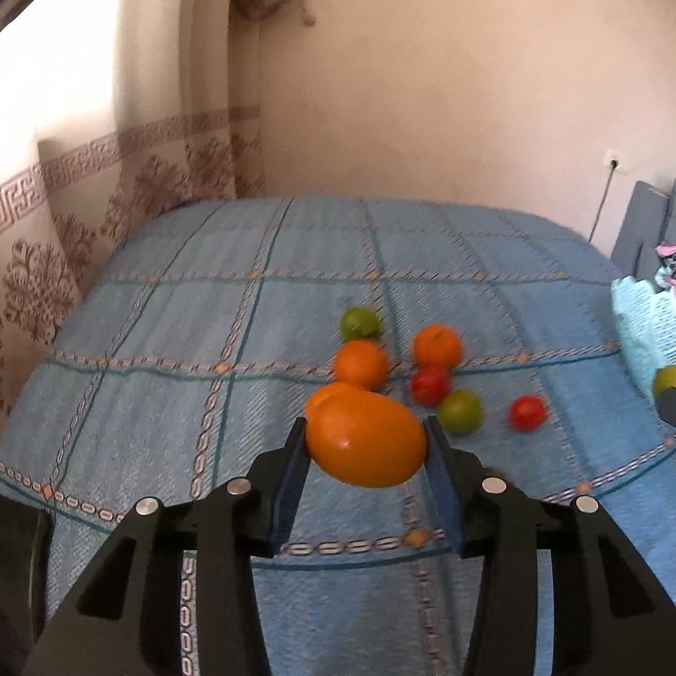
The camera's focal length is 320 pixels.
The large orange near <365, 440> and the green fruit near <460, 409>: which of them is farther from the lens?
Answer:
The green fruit
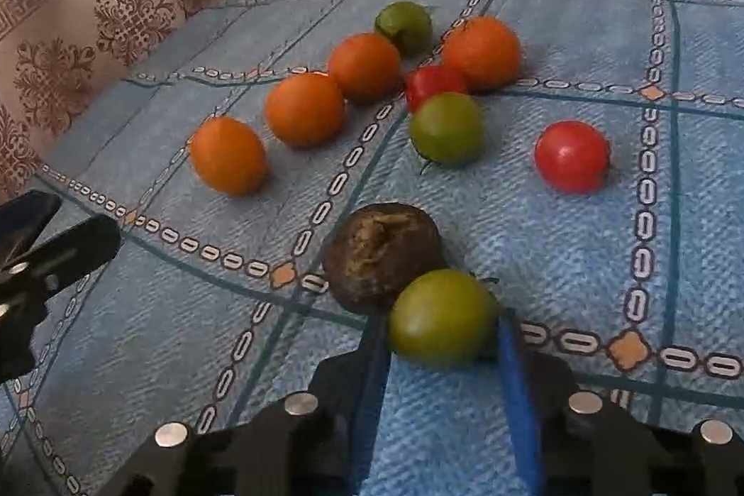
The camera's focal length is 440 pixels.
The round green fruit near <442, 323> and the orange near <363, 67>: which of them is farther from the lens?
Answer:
The orange
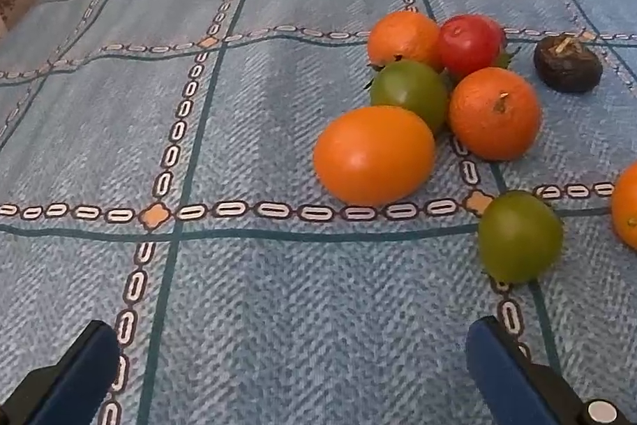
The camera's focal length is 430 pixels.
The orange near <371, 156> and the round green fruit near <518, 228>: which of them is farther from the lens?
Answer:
The orange
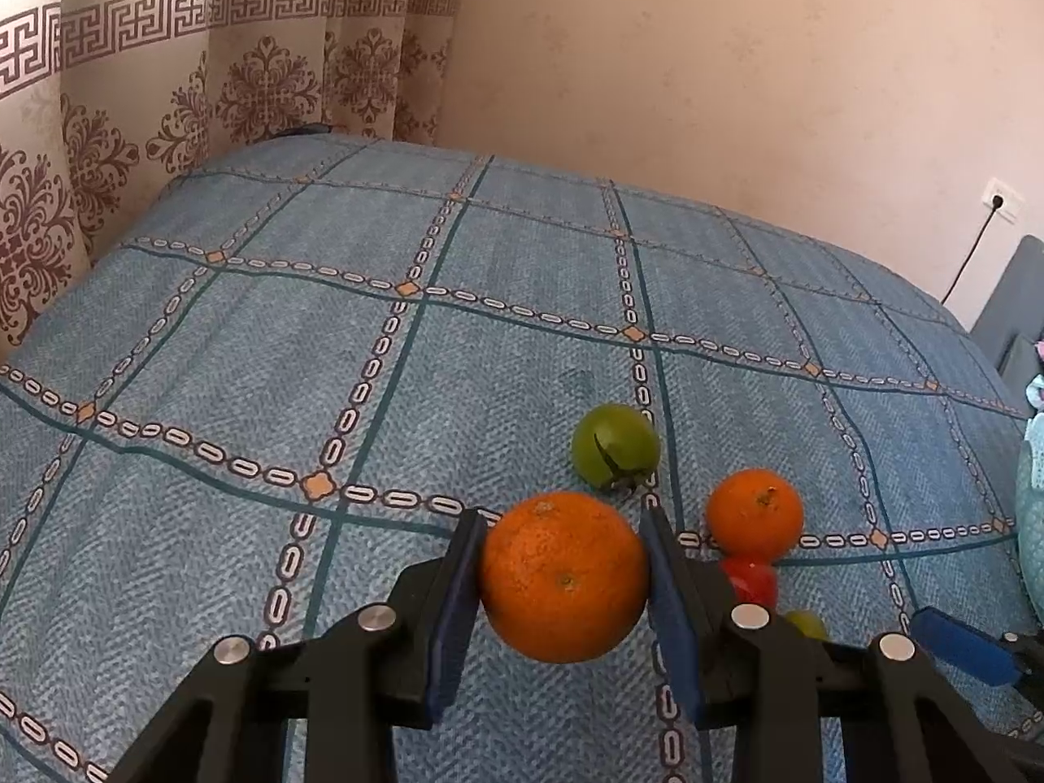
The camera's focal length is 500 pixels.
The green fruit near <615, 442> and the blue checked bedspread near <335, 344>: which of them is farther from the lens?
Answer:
The blue checked bedspread
